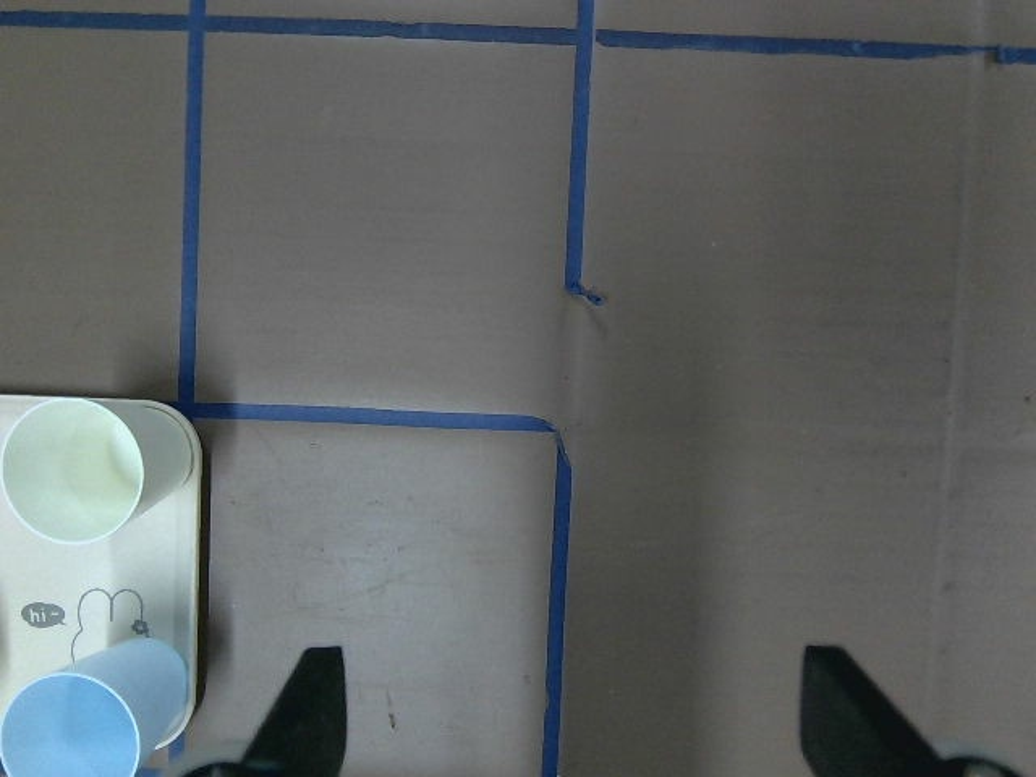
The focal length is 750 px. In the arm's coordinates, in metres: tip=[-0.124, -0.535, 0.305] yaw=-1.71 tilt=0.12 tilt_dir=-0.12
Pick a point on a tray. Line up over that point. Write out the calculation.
Tray: pixel (73, 599)
Going straight down, the gripper lands at: (547, 486)
Gap right in the picture ≈ -0.306 m
Gap up in the picture ≈ -0.067 m
Picture right, in the arm's axes = (cos(yaw), sin(yaw)) = (cos(-1.71), sin(-1.71)) = (-0.139, -0.990)
Picture up, in the arm's axes = (-sin(yaw), cos(yaw)) = (0.990, -0.139)
Move = gap right * picture right + gap up * picture up = -0.306 * (-0.139, -0.990) + (-0.067) * (0.990, -0.139) = (-0.024, 0.312) m
Goal = tip + move = (-0.124, -0.535) + (-0.024, 0.312) = (-0.148, -0.223) m
Length of the move = sqrt((-0.024)^2 + 0.312^2) = 0.313 m
Lined up before the move (within 0.02 m)? 0.313 >= 0.02, so no
